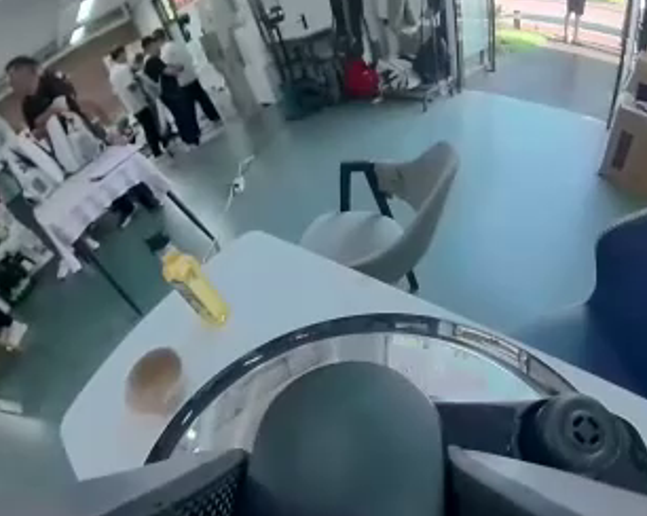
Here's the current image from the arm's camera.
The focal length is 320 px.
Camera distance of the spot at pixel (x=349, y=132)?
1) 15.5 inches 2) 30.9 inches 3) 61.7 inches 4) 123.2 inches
4
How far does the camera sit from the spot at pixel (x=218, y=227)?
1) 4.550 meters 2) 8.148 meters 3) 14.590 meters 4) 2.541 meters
4
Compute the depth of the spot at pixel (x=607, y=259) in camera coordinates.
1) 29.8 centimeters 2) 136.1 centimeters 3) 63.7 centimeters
3
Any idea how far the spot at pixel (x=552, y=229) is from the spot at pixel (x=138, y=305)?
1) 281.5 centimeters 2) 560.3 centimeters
1
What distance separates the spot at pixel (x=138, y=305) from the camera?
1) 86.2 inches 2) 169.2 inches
1
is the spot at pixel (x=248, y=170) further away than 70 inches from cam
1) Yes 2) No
1
